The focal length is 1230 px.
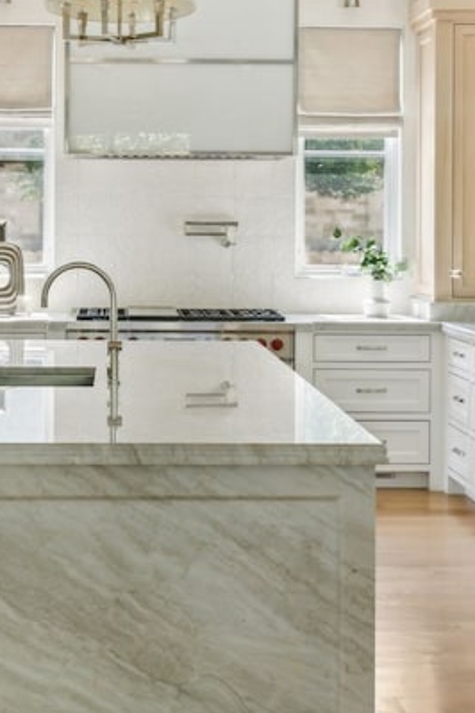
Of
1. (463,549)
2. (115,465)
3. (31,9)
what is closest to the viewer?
(115,465)

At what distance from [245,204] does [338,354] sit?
3.40 feet

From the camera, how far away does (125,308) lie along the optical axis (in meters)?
6.52

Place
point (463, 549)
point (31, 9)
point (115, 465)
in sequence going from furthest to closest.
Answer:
1. point (31, 9)
2. point (463, 549)
3. point (115, 465)

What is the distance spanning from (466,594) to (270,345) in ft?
6.16

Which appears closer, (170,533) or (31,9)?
(170,533)

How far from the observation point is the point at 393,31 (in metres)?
6.72

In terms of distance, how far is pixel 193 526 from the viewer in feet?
8.92

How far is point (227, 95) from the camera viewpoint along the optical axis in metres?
6.13

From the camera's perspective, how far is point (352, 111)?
672 cm

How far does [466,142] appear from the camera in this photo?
6419mm

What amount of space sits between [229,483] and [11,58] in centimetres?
442

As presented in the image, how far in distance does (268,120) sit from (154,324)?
1.18m

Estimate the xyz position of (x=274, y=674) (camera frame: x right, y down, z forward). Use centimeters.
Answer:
(7, 68, 276)

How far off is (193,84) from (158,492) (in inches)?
149

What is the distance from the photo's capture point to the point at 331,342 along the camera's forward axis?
6.23 metres

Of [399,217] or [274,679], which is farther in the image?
[399,217]

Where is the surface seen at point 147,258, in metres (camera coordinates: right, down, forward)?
(-0.49, -0.53, 6.66)

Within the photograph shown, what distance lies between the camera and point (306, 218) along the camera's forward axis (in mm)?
6854

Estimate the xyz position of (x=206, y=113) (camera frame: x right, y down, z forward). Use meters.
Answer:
(-0.15, -1.22, 6.12)

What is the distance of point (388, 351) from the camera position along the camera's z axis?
6.30 metres

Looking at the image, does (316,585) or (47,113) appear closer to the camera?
(316,585)

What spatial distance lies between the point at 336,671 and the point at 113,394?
34.8 inches
